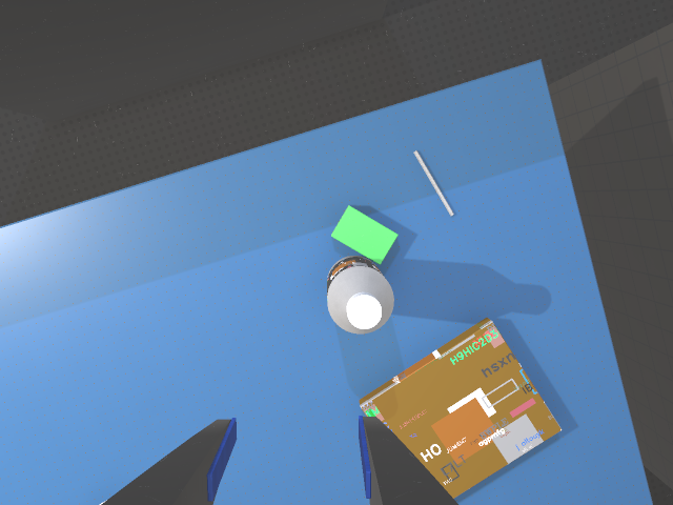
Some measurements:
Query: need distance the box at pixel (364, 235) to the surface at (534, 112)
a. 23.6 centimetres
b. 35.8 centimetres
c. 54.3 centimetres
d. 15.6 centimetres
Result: a
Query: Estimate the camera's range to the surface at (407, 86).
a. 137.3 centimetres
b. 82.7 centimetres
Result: a
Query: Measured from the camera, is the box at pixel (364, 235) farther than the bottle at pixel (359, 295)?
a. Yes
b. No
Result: a
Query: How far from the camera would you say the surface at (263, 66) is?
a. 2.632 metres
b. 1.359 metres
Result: b
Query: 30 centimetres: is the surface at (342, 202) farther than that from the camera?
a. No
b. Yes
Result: b
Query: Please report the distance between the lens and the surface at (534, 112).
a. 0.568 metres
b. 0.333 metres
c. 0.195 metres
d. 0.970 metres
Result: a
